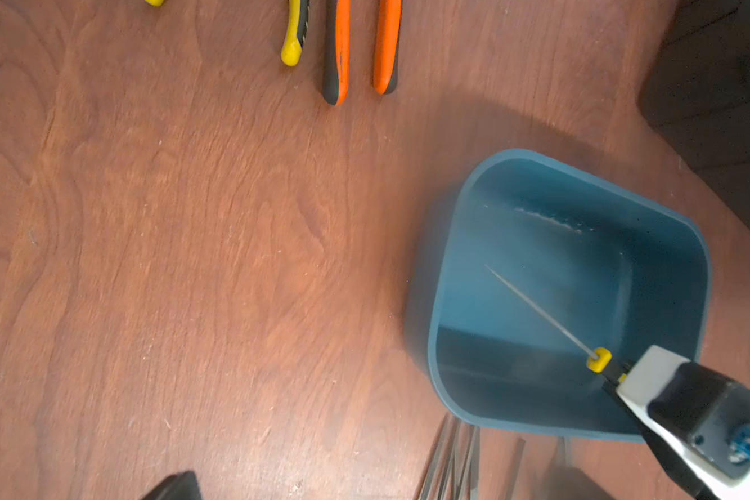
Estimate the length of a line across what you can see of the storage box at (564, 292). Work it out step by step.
True span: about 17.3 cm
Endpoints: (508, 430), (610, 183)
Span in pixels = sqrt((610 - 508)^2 + (430 - 183)^2) = 267 px
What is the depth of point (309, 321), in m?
0.266
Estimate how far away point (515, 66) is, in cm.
31.7
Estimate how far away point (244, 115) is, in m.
0.246
